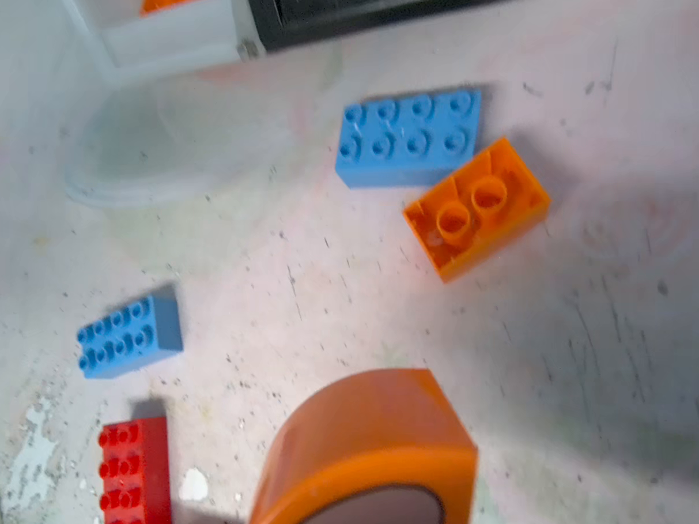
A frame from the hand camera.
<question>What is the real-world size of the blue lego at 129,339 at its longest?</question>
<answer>About 6.6 centimeters.</answer>
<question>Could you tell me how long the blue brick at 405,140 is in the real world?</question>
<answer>About 6.2 centimeters.</answer>
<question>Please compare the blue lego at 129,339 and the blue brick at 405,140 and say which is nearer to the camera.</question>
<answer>The blue brick.</answer>
